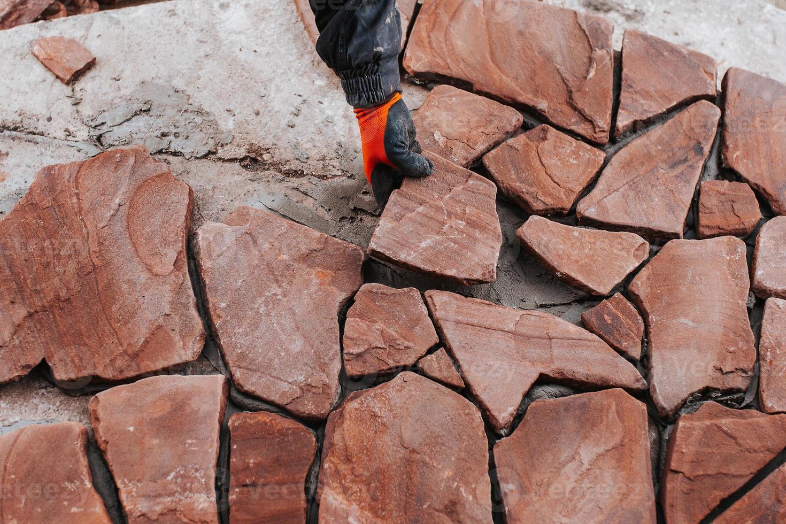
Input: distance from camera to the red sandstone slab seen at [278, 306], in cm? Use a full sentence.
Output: From the lens, the red sandstone slab seen at [278, 306] is about 114 cm away.
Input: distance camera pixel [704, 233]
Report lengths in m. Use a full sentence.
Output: Relative to the camera, pixel [704, 233] sits at a depth of 1.30 m.
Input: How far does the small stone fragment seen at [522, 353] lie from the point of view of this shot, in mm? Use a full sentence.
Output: The small stone fragment seen at [522, 353] appears at a camera distance of 1136 mm.
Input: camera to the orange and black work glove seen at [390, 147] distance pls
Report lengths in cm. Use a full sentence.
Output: The orange and black work glove seen at [390, 147] sits 120 cm from the camera.
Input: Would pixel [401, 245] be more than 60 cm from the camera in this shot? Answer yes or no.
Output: yes
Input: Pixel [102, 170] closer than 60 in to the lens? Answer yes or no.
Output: yes
